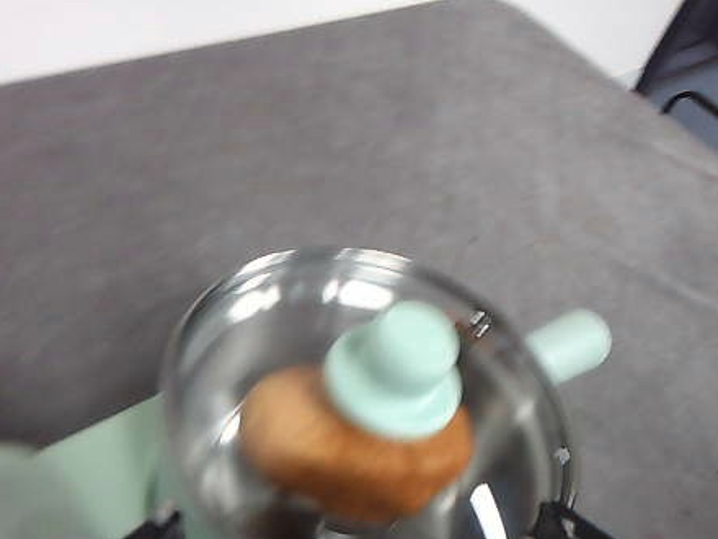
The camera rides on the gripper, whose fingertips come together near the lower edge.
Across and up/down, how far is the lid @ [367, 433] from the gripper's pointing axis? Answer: 1 mm right, then 52 mm down
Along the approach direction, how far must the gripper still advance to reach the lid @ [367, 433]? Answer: 139 mm
